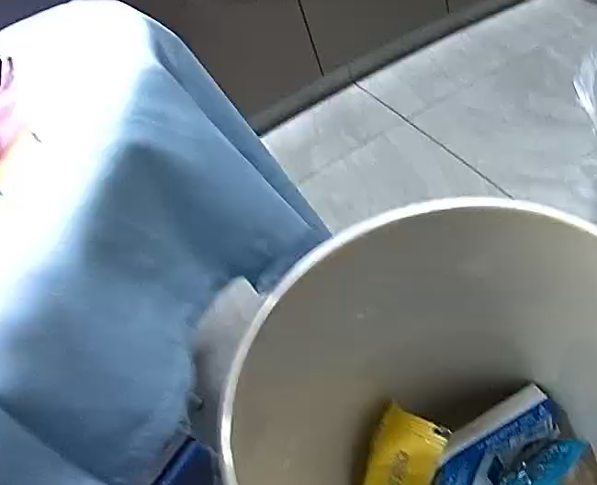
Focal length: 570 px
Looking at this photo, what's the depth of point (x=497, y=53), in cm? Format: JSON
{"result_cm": 114.8}
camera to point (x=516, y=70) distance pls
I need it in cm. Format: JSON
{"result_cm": 108.9}
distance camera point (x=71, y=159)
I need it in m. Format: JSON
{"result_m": 0.218}
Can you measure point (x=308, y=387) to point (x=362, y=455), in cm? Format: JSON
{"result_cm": 9.6}
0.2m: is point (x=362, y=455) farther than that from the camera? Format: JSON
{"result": true}
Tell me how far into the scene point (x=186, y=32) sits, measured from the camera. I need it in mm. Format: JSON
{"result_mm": 988}
